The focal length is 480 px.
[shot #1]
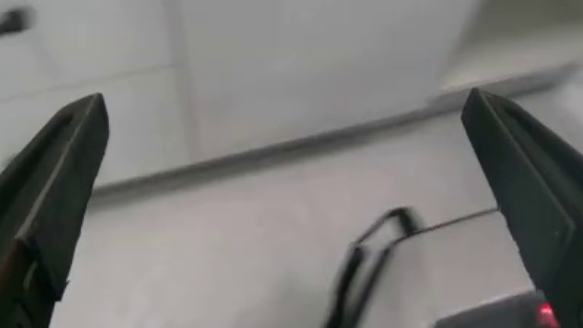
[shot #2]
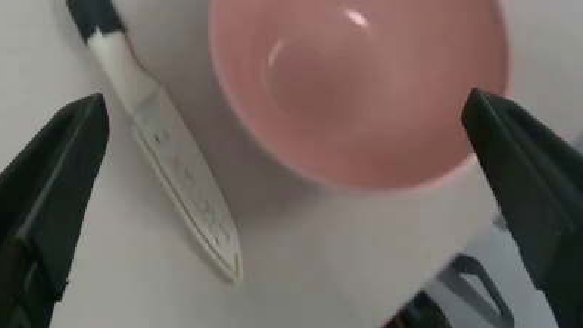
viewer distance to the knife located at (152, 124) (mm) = 254
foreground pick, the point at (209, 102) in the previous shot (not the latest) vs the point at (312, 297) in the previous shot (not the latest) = point at (209, 102) in the previous shot (not the latest)
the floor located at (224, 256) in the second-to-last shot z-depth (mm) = 773
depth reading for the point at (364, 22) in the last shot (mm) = 285
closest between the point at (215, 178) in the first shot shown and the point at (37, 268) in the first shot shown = point at (37, 268) in the first shot shown
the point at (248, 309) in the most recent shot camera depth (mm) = 261
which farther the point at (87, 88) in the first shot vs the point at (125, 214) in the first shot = point at (125, 214) in the first shot
